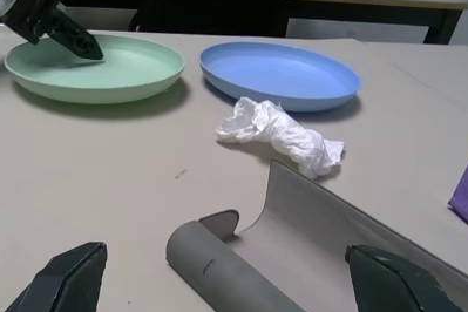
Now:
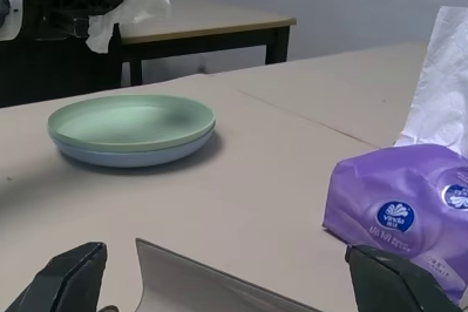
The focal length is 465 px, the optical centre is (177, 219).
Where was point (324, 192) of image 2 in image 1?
[458, 175]
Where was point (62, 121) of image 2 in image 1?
[212, 58]
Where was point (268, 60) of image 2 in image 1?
[427, 40]
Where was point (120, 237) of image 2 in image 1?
[248, 165]
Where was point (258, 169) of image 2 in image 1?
[394, 139]
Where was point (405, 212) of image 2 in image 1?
out of view
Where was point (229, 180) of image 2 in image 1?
[362, 141]
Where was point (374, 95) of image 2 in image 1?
out of view
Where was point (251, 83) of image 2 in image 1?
[405, 59]
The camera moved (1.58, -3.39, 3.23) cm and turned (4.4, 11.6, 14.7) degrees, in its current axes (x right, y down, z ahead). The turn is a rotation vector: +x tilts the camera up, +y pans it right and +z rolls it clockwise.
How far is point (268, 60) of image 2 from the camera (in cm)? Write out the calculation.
Match in image 1: (427, 40)
Lens distortion: small
With the camera's turn undone = (427, 40) rotated by (-4.4, -11.6, -14.7) degrees = (269, 51)
Shift in y = 51 − 60 = -9 px, too small to triangulate
Estimated depth ≈ 144.6 cm
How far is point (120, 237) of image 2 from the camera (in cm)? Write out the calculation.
Match in image 1: (248, 165)
Lens distortion: small
With the camera's turn undone = (248, 165) rotated by (-4.4, -11.6, -14.7) degrees = (143, 197)
Shift in y = 197 − 237 = -40 px
Pixels from centre = 197 − 219 = -22 px
Depth = (focal length × move down − pixels from centre × move ahead) ÷ shift = (465 × (-3.39) − (-22) × 3.23) ÷ (-40) = (-1576.35 − (-71.06)) ÷ (-40) = -1505.29 ÷ (-40) = 37.6 cm
